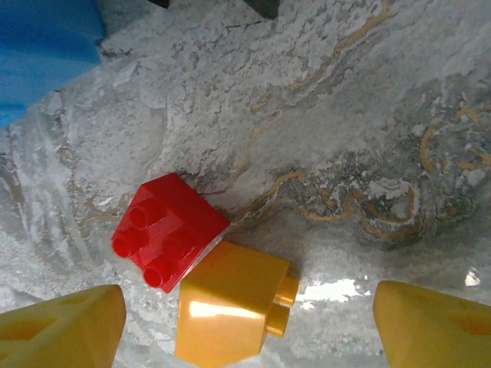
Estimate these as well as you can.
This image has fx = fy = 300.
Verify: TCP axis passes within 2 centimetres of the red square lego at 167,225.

No

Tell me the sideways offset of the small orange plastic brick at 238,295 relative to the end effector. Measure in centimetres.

Best guess: 0.4 centimetres left.

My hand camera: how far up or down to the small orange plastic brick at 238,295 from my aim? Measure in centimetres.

Jog 0.2 centimetres up.

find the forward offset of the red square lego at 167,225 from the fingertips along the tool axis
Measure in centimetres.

Something like 2.0 centimetres.

